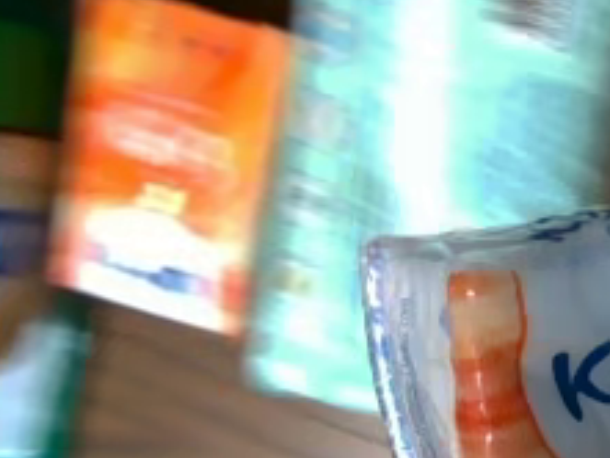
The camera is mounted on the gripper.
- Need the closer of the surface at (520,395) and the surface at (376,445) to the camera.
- The surface at (520,395)
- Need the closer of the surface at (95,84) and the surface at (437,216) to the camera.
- The surface at (437,216)
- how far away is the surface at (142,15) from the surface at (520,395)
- Approx. 170 millimetres
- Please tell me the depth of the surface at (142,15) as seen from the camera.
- Approx. 228 millimetres
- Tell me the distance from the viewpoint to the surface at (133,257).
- Approx. 232 millimetres
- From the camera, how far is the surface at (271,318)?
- Approx. 226 millimetres
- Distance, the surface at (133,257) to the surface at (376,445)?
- Approx. 77 millimetres
